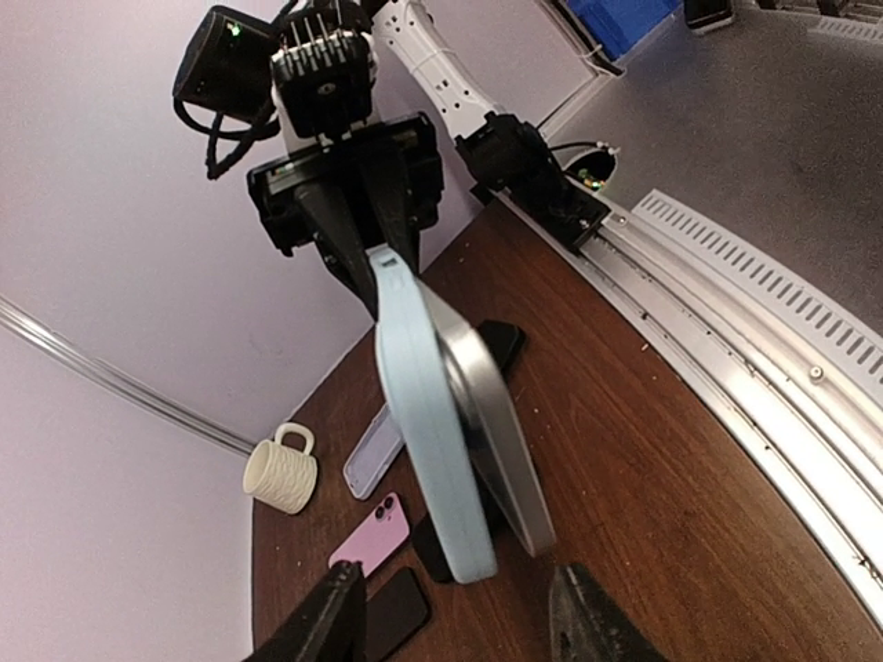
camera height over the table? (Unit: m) 0.327 m.
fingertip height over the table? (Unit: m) 0.249 m.
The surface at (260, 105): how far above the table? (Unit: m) 0.341 m.
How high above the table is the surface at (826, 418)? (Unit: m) 0.000 m.
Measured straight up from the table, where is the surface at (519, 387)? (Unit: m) 0.000 m.
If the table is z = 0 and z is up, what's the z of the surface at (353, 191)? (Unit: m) 0.275 m.
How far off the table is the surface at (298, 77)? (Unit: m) 0.331 m.
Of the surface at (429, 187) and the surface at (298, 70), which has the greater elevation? The surface at (298, 70).
